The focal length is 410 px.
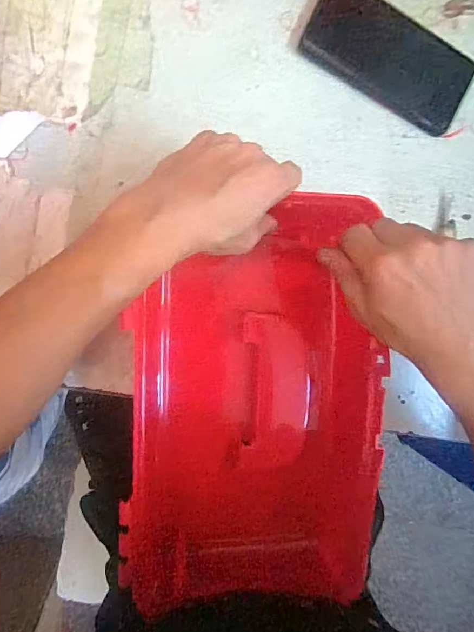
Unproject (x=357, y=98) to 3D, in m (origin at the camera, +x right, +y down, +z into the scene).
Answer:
(0.115, -0.208, 0.407)

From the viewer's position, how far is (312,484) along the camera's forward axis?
0.383 meters

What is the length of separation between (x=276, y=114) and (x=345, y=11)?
111mm

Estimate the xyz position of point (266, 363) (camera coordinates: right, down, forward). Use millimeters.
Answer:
(29, 46, 406)

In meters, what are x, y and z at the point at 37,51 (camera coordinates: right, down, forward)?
(-0.173, -0.227, 0.358)

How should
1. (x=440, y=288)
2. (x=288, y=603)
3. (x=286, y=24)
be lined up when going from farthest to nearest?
(x=286, y=24), (x=288, y=603), (x=440, y=288)

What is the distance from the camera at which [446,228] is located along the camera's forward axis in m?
0.428

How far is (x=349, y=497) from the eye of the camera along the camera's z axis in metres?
0.373

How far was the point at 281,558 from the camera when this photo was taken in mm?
361

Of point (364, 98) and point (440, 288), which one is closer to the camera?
point (440, 288)

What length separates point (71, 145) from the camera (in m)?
0.366

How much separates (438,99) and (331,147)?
0.378 ft

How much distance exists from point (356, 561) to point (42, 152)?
447mm

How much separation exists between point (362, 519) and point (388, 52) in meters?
0.431

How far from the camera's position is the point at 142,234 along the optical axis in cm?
25.8

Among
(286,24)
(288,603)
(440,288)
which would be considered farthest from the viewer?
(286,24)

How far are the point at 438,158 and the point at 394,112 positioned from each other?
6.3cm

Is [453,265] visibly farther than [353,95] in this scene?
No

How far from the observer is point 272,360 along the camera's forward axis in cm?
40.6

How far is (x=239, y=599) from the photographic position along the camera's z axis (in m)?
0.344

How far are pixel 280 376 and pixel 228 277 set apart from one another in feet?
0.357

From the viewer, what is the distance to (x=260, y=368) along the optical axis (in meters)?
0.404
